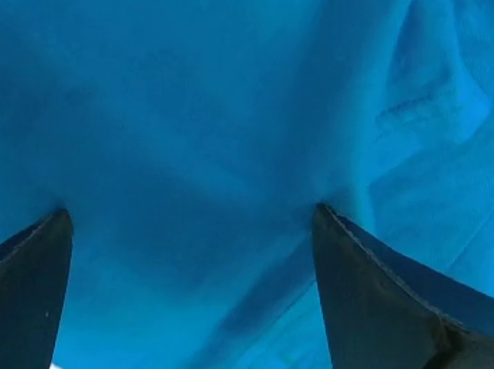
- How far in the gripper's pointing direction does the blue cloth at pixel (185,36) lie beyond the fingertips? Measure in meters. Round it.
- I'd say 0.03 m.
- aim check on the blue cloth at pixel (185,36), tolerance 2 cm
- no
